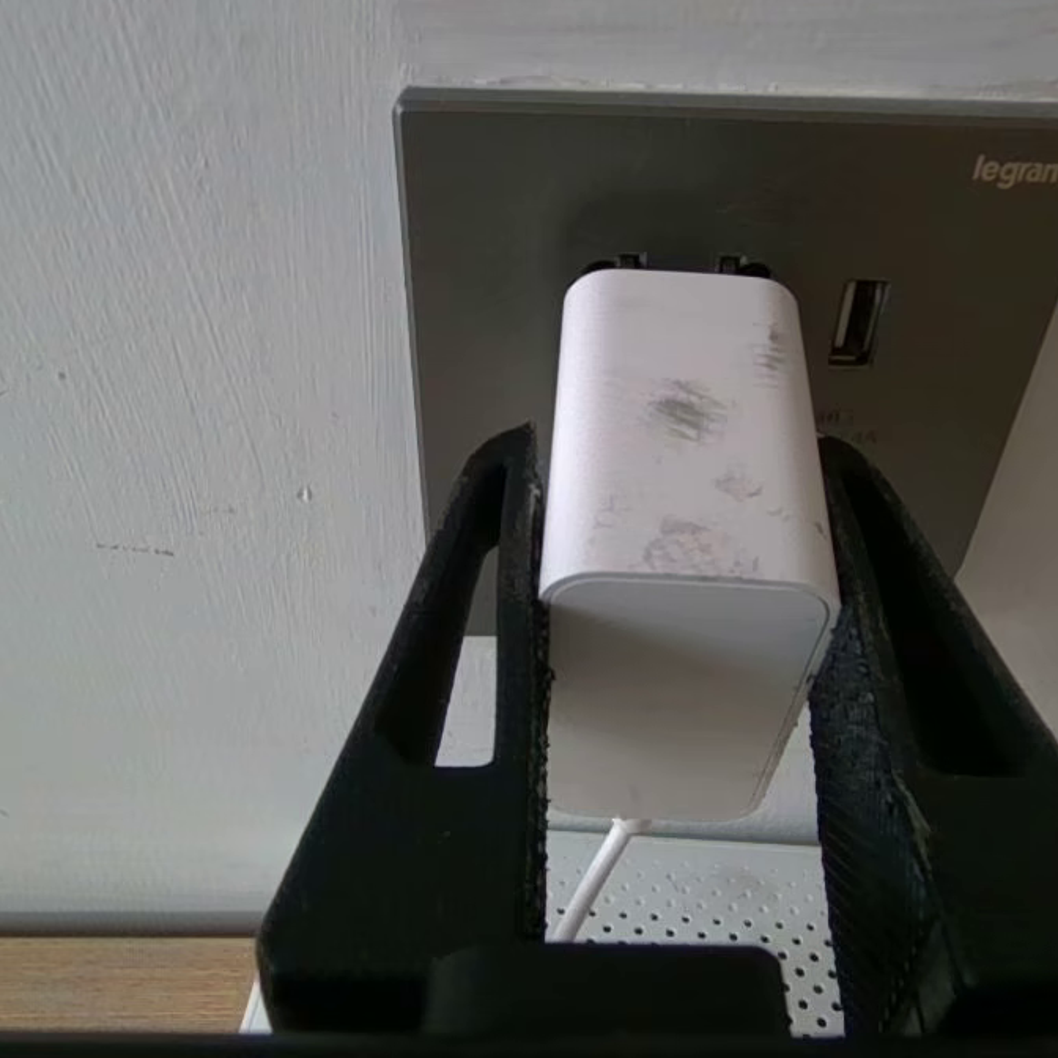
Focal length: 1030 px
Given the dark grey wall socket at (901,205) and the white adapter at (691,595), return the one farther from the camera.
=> Farther: the dark grey wall socket
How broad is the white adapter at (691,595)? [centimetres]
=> Looks like 2.7 cm.
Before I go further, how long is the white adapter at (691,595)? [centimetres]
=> Somewhere around 6.5 cm.
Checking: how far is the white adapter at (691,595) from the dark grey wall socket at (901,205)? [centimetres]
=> Just about 6.1 cm.
